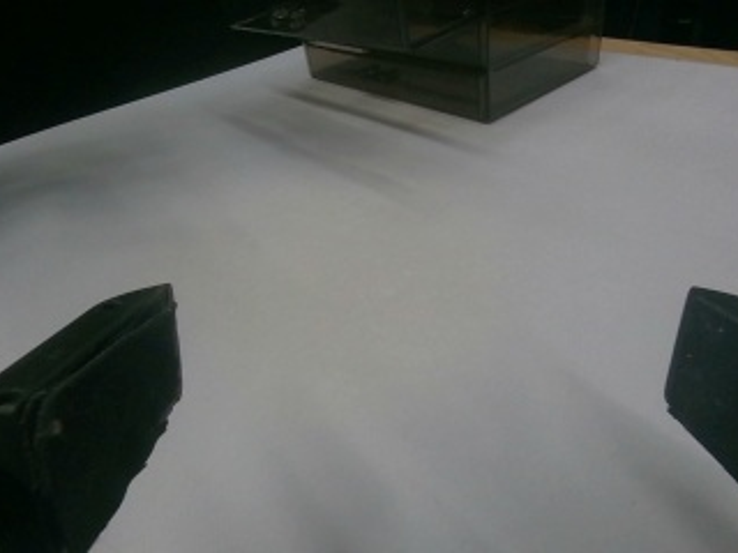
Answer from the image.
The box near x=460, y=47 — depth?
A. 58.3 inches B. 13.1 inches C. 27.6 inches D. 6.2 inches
B. 13.1 inches
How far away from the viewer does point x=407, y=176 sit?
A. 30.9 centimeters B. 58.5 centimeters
A. 30.9 centimeters
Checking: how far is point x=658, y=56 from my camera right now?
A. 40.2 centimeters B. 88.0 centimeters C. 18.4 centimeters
A. 40.2 centimeters
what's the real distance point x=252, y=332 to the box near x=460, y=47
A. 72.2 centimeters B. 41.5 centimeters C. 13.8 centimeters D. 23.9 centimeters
D. 23.9 centimeters
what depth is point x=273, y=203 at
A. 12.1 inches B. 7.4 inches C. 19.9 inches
A. 12.1 inches
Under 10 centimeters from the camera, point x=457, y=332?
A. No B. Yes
A. No
